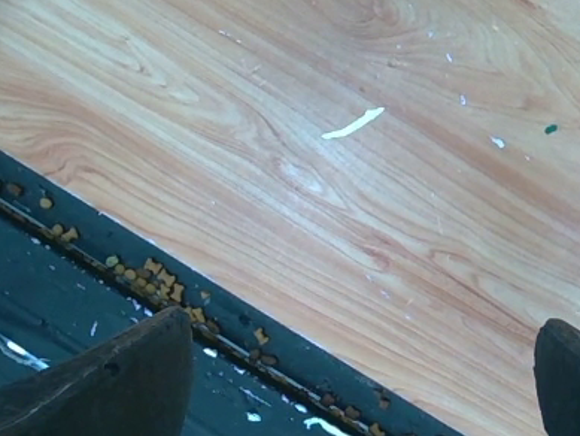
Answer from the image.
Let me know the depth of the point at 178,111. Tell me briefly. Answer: About 35.0 cm from the camera.
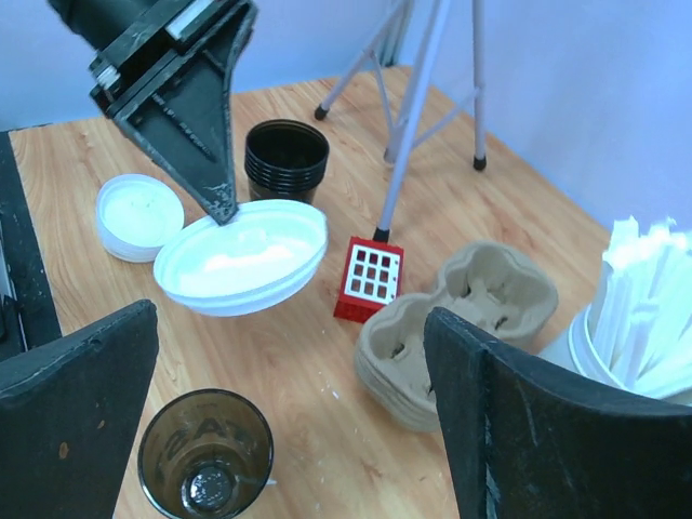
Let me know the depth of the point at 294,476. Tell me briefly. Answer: About 39.3 cm from the camera.
